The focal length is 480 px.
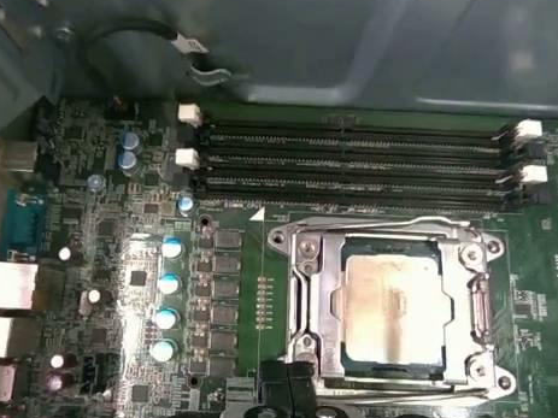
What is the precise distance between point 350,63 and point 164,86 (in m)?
0.081

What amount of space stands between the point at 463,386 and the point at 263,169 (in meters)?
0.121

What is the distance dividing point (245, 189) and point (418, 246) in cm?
7.8

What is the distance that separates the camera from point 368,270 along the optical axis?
0.200 m

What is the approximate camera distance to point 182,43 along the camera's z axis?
0.180m

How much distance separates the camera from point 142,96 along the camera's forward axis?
21.8 centimetres

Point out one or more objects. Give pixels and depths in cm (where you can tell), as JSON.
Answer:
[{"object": "thin wire locking lever", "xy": [430, 219]}, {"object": "computer case", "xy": [270, 1], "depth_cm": 15.9}, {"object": "green motherboard", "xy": [144, 254], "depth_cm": 20.3}, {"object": "cpu cover", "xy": [311, 302], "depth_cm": 19.8}]

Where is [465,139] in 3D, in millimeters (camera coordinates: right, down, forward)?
(85, -32, 221)

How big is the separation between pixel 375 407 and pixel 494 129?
0.135 m

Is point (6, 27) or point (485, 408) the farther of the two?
point (485, 408)

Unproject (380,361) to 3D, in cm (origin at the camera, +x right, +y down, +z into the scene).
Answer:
(4.0, 6.0, 19.2)

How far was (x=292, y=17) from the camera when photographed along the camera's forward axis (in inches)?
6.59

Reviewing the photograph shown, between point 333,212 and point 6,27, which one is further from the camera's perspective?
point 333,212

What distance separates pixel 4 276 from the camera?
0.555ft

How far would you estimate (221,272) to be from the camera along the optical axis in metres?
0.199

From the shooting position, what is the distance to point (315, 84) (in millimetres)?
216

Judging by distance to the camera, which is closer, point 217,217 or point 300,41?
point 300,41

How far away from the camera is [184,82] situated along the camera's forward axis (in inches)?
8.12
